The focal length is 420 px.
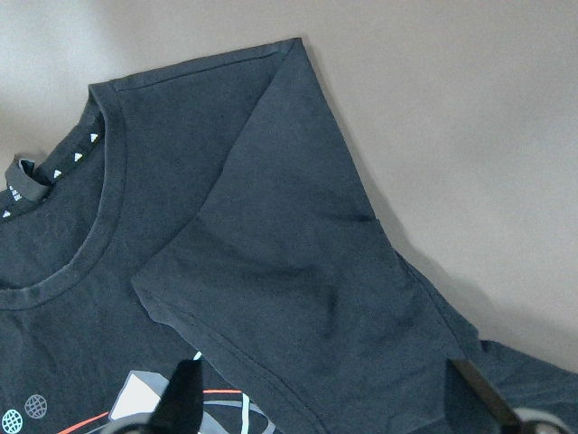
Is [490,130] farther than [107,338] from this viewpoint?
No

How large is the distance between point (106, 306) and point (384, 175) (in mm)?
231

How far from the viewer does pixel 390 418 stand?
263 millimetres

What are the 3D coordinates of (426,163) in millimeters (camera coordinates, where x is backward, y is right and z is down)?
(-269, 88, -34)

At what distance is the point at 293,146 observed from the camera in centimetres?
28.4

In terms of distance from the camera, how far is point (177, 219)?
1.007ft

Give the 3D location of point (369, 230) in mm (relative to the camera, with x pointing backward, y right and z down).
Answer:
(-270, 52, 9)

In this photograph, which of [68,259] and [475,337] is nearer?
[475,337]

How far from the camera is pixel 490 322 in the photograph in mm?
256

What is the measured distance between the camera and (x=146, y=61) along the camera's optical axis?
0.315 m

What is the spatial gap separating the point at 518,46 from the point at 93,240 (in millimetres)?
327

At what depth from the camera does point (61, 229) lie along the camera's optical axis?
1.100 feet

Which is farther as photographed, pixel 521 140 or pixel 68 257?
pixel 68 257

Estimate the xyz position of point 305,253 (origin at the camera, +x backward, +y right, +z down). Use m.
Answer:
(-0.280, 0.010, 0.026)

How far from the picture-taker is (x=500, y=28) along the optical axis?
0.266 m

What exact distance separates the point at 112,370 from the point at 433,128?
293 mm

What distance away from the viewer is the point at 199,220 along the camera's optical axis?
29.7 cm

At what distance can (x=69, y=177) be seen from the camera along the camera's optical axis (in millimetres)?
328

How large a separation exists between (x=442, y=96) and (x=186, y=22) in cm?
19.0

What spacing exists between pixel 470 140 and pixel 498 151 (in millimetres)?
17

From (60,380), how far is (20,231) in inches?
4.87
